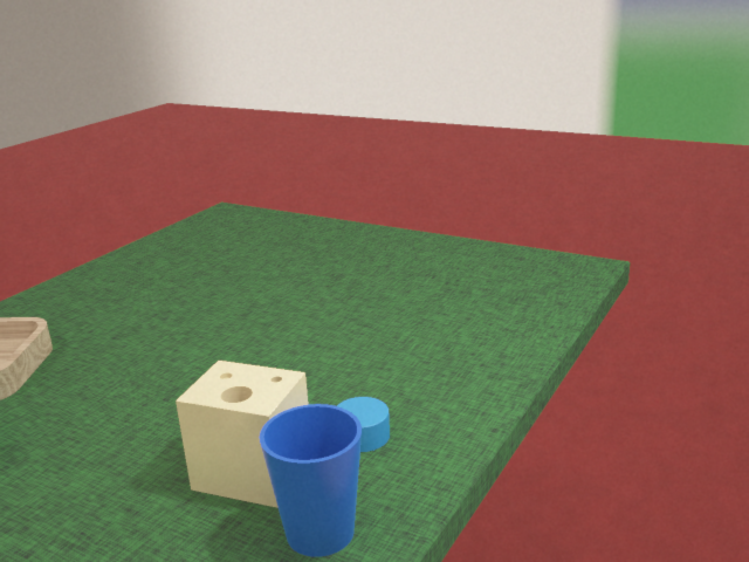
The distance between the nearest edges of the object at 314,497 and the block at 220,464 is 0.9 cm.
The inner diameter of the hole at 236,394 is 2.3 cm.
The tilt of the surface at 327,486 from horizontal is 83°.
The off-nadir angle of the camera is 67°.
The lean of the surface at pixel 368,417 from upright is 90°.
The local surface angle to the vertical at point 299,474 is 7°.
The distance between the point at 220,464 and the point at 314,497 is 10.8 cm.
